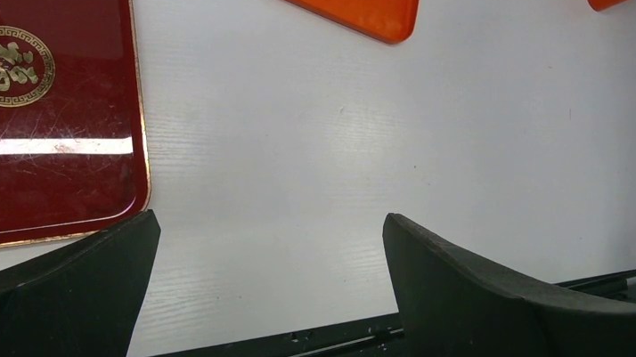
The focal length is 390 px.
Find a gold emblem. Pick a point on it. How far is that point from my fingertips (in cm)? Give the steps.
Where the fingertips would meet: at (271, 219), depth ≈ 14.9 cm
Gold emblem: at (4, 60), depth ≈ 25.6 cm
Forward = object depth − fingertip depth = 25.6 − 14.9 = 10.7 cm
Right of the fingertips ≈ -18.3 cm
Down from the fingertips ≈ -9.4 cm
Total distance = √(forward² + right² + down²) = √(10.7² + (-18.3)² + (-9.4)²) = 23.2 cm
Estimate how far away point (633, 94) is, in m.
0.555
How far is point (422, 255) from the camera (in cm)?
10.8
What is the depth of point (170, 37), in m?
0.303
